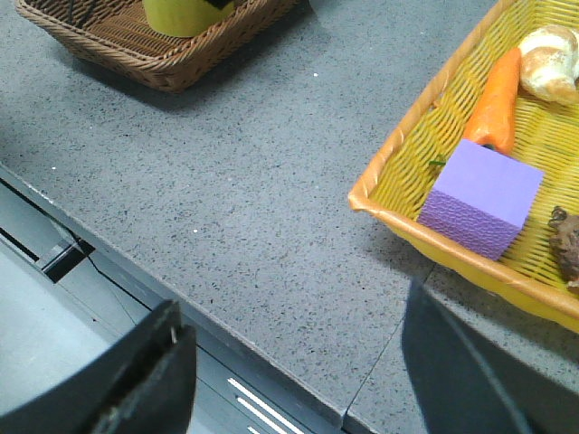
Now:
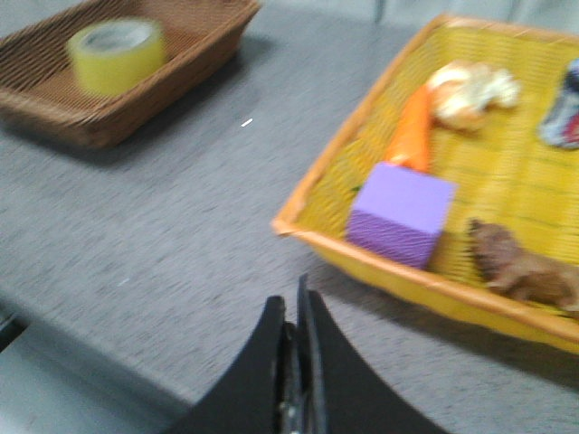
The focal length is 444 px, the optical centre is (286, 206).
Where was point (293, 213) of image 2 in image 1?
[368, 187]
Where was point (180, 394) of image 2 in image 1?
[248, 345]
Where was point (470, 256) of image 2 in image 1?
[549, 246]
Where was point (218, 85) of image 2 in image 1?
[288, 29]
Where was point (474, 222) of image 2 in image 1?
[558, 212]
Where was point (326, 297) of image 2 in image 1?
[391, 271]
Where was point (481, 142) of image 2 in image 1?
[571, 118]
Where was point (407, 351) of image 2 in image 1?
hidden
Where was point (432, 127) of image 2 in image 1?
[518, 96]
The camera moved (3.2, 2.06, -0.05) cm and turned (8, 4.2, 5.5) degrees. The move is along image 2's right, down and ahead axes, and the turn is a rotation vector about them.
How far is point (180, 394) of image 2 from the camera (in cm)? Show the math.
In image 1: (248, 345)
Lens distortion: small
Without the rotation = (248, 345) rotated by (-8, -4.2, -5.5) degrees = (229, 423)
Disparity in x = 229 - 180 = 49 px
Pixels from centre = 229 - 286 = -57 px
Depth = (focal length · move right - pixels from centre · move ahead) / disparity = (444 · 3.2 - (-57) · (-0.05)) / 49 = (1420.8 - 2.85) / 49 = 1417.95 / 49 = 28.9 cm
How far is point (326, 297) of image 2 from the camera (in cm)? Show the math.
In image 1: (391, 271)
Lens distortion: small
Without the rotation = (391, 271) rotated by (-8, -4.2, -5.5) degrees = (368, 325)
Disparity in x = 368 - 326 = 42 px
Pixels from centre = 368 - 286 = 82 px
Depth = (focal length · move right - pixels from centre · move ahead) / disparity = (444 · 3.2 - 82 · (-0.05)) / 42 = (1420.8 - (-4.1)) / 42 = 1424.9 / 42 = 33.9 cm
